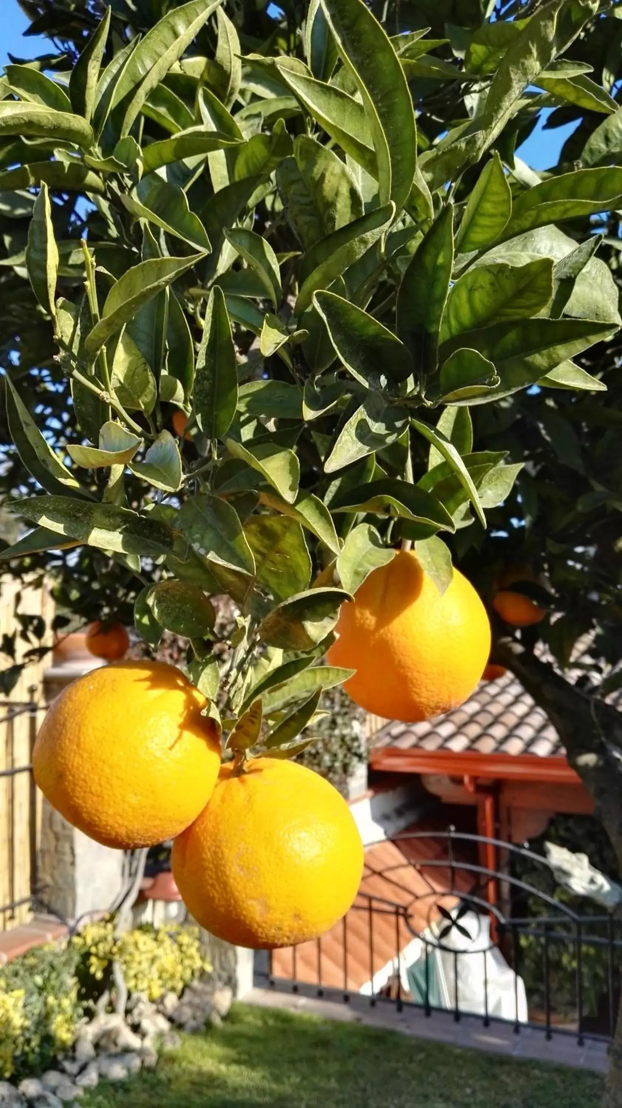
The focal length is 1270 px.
the ripe orange at 270,855 aperture needed ... 79mm
the ripe orange at 270,855 observed depth ... 574mm
